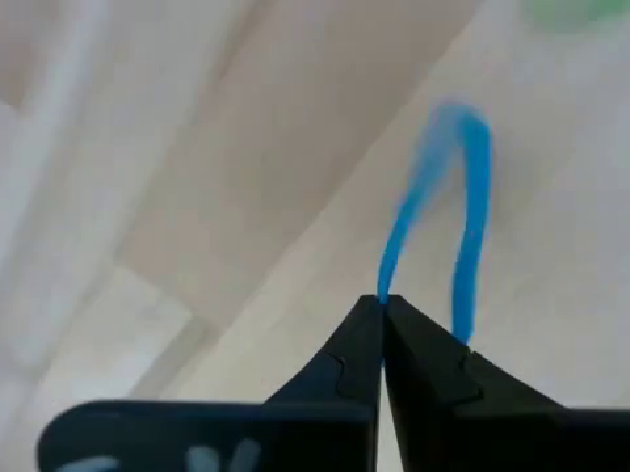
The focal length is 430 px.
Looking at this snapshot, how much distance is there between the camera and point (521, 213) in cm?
12.5

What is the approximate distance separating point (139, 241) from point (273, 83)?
0.069m

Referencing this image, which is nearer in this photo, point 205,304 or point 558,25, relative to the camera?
point 558,25

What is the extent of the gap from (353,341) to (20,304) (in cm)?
14.1

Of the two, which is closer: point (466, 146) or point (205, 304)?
point (466, 146)

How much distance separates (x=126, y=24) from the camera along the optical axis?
0.122m

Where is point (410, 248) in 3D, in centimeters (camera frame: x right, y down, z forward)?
(3.0, 0.4, 13.2)

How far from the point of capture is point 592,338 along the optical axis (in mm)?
135

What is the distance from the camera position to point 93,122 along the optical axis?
0.433 ft

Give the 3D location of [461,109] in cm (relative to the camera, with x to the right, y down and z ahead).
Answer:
(4.1, -3.5, 11.8)

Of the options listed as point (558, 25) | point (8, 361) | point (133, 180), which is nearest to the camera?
point (558, 25)

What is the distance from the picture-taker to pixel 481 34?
0.364ft

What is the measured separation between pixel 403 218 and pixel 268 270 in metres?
0.047

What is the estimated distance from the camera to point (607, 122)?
4.48 inches

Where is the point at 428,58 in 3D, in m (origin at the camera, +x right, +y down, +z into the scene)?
(0.031, -0.048, 0.115)

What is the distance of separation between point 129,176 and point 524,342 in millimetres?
139

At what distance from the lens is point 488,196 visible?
0.408ft

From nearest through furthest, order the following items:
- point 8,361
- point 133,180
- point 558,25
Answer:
point 558,25
point 133,180
point 8,361

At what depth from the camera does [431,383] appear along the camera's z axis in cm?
6.4

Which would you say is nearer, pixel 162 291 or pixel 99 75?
pixel 99 75

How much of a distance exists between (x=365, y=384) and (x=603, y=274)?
0.345ft

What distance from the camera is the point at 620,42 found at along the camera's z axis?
108mm
